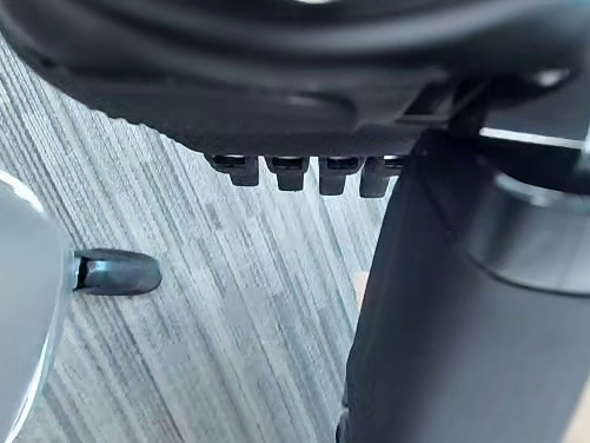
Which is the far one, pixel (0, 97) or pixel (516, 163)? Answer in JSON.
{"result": "pixel (0, 97)"}

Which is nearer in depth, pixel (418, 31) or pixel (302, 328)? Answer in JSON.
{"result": "pixel (418, 31)"}

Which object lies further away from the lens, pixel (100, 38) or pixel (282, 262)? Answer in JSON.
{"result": "pixel (282, 262)"}

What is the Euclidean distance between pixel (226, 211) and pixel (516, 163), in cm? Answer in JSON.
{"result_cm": 62.6}

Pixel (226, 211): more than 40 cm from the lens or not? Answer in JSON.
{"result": true}

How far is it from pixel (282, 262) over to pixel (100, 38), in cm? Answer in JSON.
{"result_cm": 65.4}

